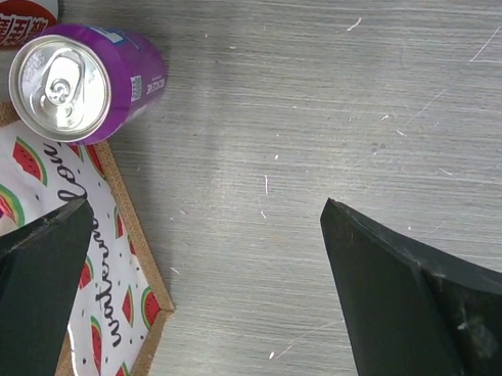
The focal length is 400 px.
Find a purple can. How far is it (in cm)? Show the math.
Pixel: (84, 80)
Endpoints: (79, 143), (94, 28)
Span in pixels = √((94 − 79)² + (143 − 28)²) = 116 px
Real span ≈ 6.0 cm
Depth = focal length × real span / span in pixels = 400 × 6.0 / 116 = 20.7 cm
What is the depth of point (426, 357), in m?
0.078
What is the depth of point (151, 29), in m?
0.300
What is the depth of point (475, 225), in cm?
32.1
